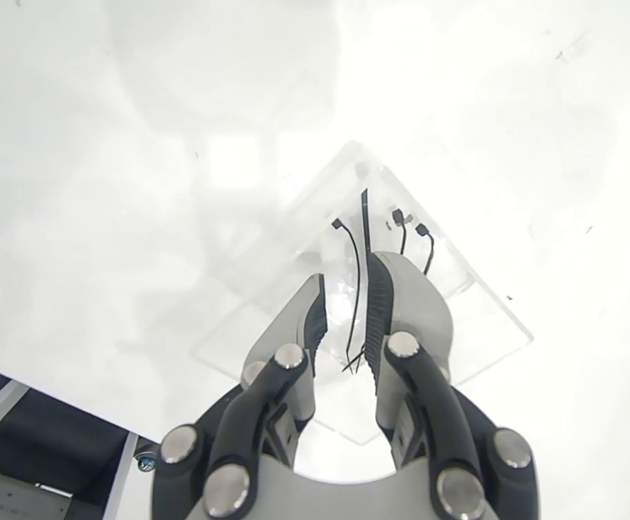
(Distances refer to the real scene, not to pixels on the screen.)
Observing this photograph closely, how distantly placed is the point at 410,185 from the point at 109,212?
0.121 metres

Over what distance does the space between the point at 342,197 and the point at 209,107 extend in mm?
57

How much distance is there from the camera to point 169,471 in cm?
6.7

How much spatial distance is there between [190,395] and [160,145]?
0.139 m

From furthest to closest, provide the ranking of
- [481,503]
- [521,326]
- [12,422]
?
1. [12,422]
2. [521,326]
3. [481,503]

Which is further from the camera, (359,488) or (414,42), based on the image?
(414,42)

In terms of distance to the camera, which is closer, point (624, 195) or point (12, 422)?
point (624, 195)

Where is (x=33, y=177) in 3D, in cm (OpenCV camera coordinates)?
(-10.2, -2.9, 12.6)

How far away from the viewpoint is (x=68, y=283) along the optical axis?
14.8 centimetres

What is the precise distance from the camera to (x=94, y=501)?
56.5cm

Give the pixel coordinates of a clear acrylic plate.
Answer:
[470, 293]

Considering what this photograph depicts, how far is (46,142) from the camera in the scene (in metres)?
0.120

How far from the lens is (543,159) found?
11.8 cm

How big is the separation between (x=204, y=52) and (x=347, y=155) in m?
0.056

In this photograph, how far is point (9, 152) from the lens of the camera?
12.2cm

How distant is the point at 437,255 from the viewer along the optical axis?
13.9cm

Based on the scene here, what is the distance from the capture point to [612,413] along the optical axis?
0.199 metres

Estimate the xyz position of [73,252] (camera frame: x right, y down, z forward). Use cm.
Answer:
(-9.9, -0.3, 14.0)
